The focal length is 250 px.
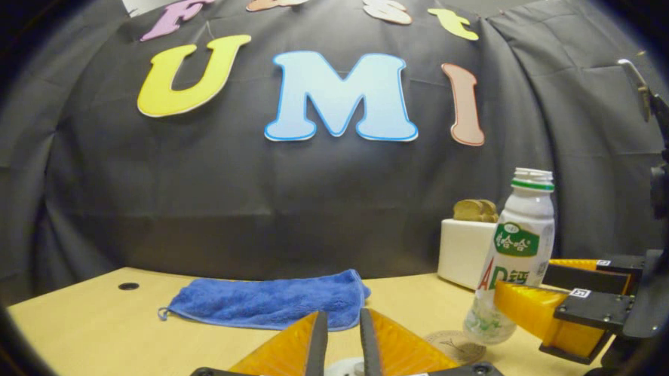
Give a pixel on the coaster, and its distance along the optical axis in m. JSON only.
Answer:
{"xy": [449, 345], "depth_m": 0.225}

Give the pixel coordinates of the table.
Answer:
(80, 323)

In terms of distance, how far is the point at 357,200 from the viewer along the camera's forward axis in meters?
0.575

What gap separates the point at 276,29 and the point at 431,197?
2.542 feet

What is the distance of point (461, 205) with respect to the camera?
0.506 meters

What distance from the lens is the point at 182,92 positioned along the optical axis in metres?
0.505

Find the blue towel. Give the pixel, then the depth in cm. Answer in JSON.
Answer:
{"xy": [272, 301], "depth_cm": 35.5}

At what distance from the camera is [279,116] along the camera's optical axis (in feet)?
1.864

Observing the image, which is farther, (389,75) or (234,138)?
(389,75)

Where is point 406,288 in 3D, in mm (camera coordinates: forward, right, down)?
(483, 165, 260)

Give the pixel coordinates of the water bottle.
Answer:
(513, 256)

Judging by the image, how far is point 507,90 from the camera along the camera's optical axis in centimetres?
62.8

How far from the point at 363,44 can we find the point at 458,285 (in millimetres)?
825

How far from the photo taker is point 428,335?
26.7 cm

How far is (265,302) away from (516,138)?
2.888 ft

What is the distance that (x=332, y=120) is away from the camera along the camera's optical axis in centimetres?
58.2

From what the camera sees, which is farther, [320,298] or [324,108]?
[324,108]

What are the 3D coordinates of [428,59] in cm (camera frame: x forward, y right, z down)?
(63.8, 30.7, -49.3)

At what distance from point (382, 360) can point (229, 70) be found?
72.5 cm

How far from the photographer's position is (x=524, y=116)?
61.0 centimetres

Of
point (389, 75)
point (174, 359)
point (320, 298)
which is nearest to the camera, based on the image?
point (174, 359)
